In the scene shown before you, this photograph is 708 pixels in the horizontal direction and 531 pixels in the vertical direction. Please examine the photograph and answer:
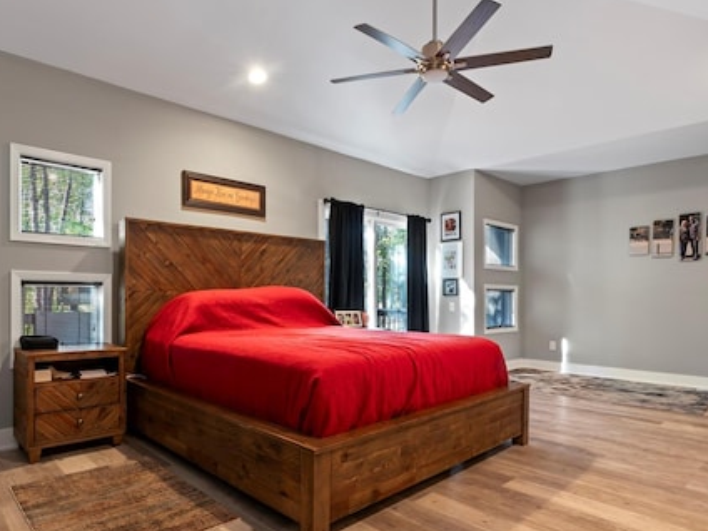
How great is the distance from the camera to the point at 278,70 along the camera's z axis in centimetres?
416

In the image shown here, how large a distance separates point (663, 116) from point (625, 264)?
2.12m

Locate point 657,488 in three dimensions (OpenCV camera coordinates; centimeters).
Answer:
(169, 125, 258)

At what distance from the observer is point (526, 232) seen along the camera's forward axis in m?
7.21

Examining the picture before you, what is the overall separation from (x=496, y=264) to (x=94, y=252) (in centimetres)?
522

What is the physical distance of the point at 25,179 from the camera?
3391mm

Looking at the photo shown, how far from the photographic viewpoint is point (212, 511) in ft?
7.20

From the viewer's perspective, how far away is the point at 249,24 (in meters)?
3.67

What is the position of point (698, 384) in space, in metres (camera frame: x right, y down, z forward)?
(4.03, 1.42, 5.53)

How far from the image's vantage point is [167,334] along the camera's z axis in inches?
132

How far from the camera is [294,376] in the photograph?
2211 millimetres

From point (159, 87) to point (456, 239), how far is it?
13.6 ft

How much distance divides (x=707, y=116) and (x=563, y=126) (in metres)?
1.22

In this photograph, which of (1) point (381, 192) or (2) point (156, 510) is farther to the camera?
(1) point (381, 192)

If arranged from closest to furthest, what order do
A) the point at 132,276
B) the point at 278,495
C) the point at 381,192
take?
1. the point at 278,495
2. the point at 132,276
3. the point at 381,192

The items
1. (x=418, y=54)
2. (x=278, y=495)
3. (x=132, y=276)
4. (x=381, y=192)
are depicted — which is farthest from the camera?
(x=381, y=192)

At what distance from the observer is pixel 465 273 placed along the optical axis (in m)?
6.39

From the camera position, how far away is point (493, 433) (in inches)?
119

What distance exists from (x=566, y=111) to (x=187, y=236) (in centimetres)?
394

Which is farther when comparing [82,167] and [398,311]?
[398,311]

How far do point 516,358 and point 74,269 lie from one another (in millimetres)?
5995

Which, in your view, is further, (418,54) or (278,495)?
(418,54)

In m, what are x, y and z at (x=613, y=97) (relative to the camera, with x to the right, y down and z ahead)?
(2.46, -1.58, 4.65)
